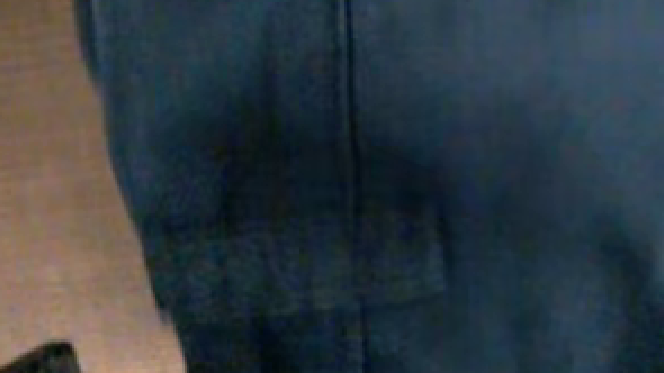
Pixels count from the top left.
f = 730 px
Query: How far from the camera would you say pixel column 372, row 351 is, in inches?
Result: 6.4
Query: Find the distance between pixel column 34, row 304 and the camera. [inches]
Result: 6.8
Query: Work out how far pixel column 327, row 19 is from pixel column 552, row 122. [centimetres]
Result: 5.4
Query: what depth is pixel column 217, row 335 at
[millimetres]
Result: 167
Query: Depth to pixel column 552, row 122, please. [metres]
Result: 0.154
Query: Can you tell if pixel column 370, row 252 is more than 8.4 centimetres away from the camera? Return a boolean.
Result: true
